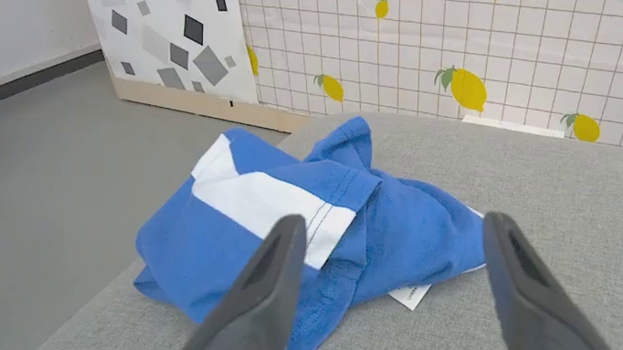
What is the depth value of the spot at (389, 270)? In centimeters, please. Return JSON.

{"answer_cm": 26.5}

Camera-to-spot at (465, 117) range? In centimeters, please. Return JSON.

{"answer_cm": 98.6}

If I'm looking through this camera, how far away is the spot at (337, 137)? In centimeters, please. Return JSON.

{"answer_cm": 33.7}

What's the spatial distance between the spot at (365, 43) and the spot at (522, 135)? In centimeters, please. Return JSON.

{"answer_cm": 63.1}

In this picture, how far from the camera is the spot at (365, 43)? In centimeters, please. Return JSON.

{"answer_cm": 102.8}

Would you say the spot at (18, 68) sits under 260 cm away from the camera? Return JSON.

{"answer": true}

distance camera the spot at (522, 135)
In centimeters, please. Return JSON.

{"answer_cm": 46.1}

